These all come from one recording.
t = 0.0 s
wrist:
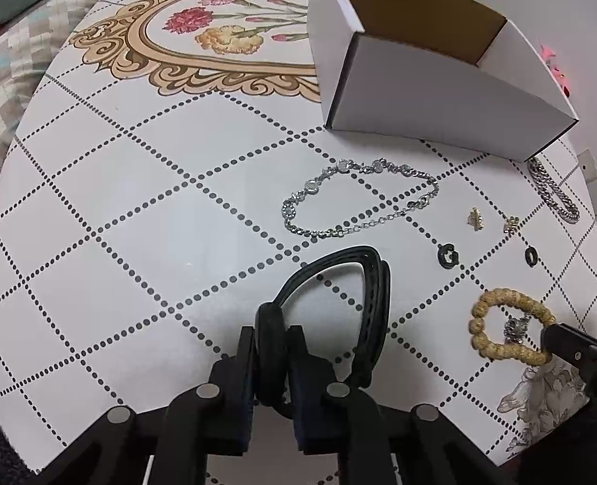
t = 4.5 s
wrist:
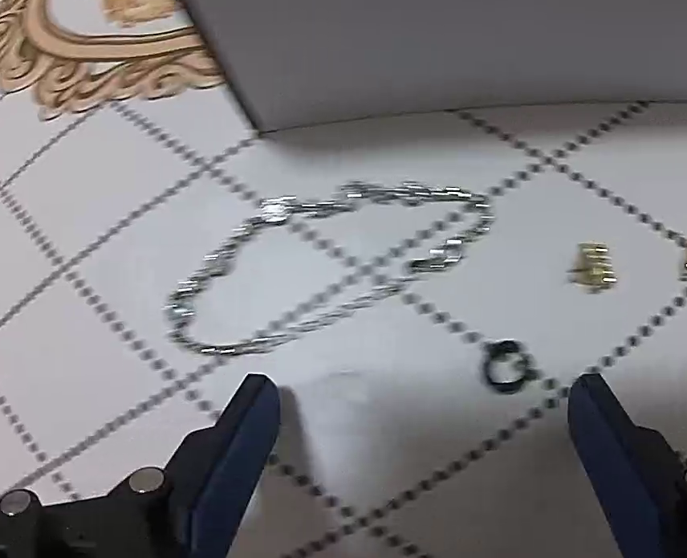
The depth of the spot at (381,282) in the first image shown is 13.4cm.
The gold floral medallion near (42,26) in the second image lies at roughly 20.0cm from the camera.
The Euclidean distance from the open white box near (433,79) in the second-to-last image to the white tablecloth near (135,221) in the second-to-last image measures 17.1cm.
